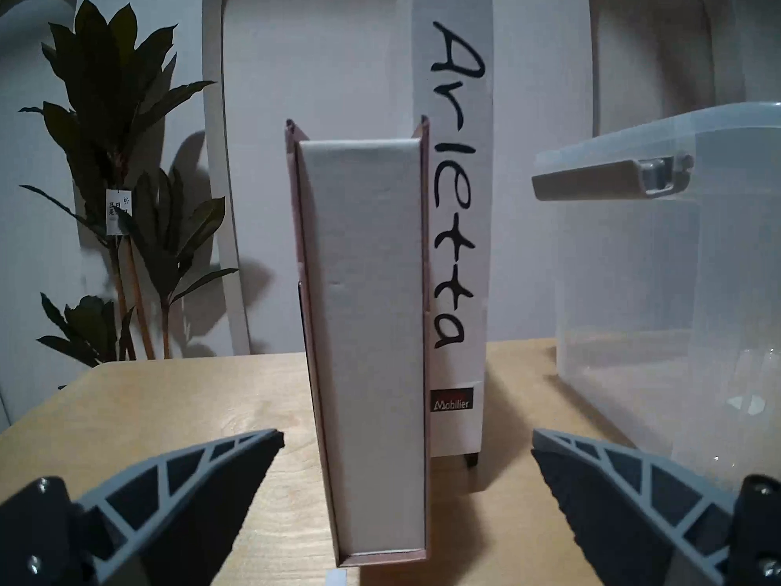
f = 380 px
the box seen at (359, 194) z distance from camera: 11.4 cm
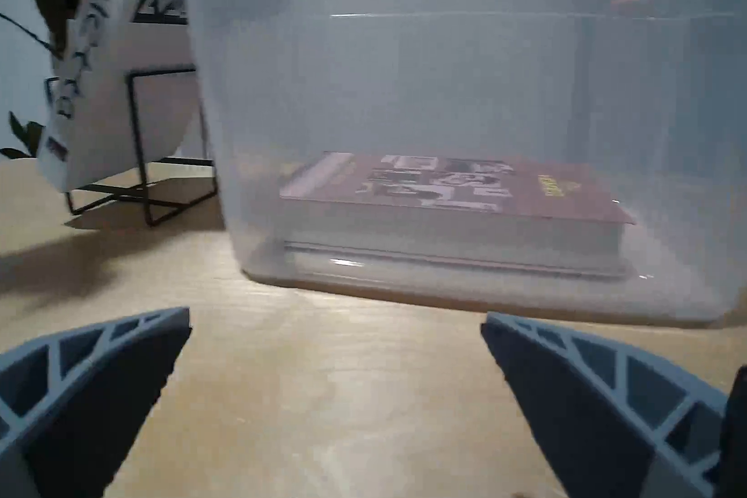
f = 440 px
the brown book seen at (513, 212) z distance from camera: 25.1 cm
